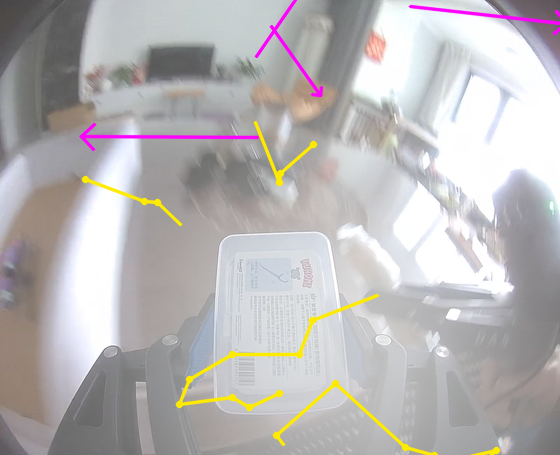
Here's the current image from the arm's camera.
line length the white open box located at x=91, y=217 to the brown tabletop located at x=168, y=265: 114 millimeters
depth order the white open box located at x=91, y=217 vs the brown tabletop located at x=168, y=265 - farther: the brown tabletop
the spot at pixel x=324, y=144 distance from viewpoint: 705 millimeters
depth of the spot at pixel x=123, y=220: 269 millimeters
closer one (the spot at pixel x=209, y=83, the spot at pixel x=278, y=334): the spot at pixel x=278, y=334
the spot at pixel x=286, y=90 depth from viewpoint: 2489 millimeters
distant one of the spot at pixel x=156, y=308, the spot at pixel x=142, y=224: the spot at pixel x=142, y=224
